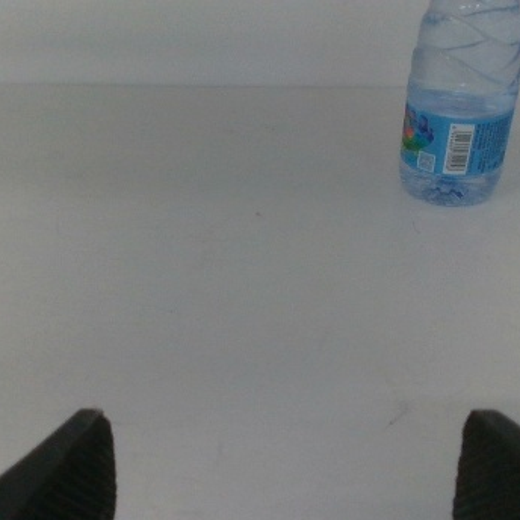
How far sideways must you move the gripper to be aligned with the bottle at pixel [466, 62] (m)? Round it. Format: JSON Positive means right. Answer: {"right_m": 0.11}
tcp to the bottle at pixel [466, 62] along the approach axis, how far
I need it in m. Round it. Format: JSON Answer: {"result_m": 0.31}
